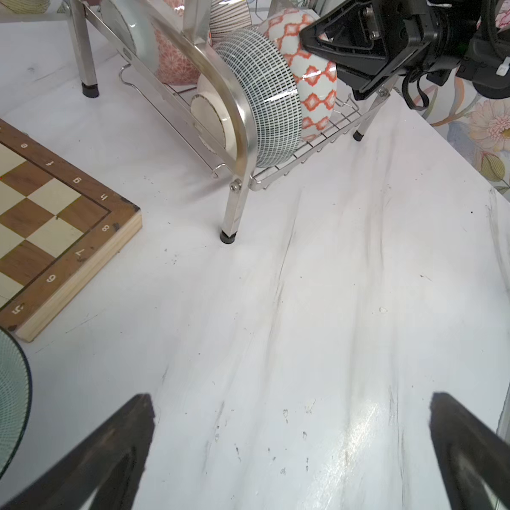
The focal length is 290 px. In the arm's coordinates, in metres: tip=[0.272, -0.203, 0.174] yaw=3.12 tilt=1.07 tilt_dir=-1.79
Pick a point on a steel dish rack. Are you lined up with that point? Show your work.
Steel dish rack: at (187, 30)
Where the gripper would land, going straight down: (218, 432)
Offset right in the picture ≈ -0.069 m
Offset up in the picture ≈ 0.206 m
Picture right, in the arm's axes = (cos(yaw), sin(yaw)) = (cos(3.12), sin(3.12)) = (-1.000, 0.022)
Picture up, in the arm's axes = (-sin(yaw), cos(yaw)) = (-0.022, -1.000)
Move = offset right × picture right + offset up × picture up = -0.069 × (-1.000, 0.022) + 0.206 × (-0.022, -1.000) = (0.064, -0.208) m
New position = tip + move = (0.272, -0.203) + (0.064, -0.208) = (0.336, -0.411) m
Length of the move = √(0.064² + (-0.208)²) = 0.218 m
Lined up (within 0.02 m)? 0.218 ≥ 0.02, so no
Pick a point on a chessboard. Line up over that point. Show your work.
Chessboard: at (5, 227)
Where the gripper would land, going straight down: (218, 432)
Offset right in the picture ≈ -0.176 m
Offset up in the picture ≈ 0.118 m
Picture right, in the arm's axes = (cos(yaw), sin(yaw)) = (cos(3.12), sin(3.12)) = (-1.000, 0.022)
Picture up, in the arm's axes = (-sin(yaw), cos(yaw)) = (-0.022, -1.000)
Move = offset right × picture right + offset up × picture up = -0.176 × (-1.000, 0.022) + 0.118 × (-0.022, -1.000) = (0.173, -0.122) m
New position = tip + move = (0.272, -0.203) + (0.173, -0.122) = (0.445, -0.325) m
Length of the move = √(0.173² + (-0.122)²) = 0.212 m
Lined up before moving (within 0.02 m)? 0.212 ≥ 0.02, so no
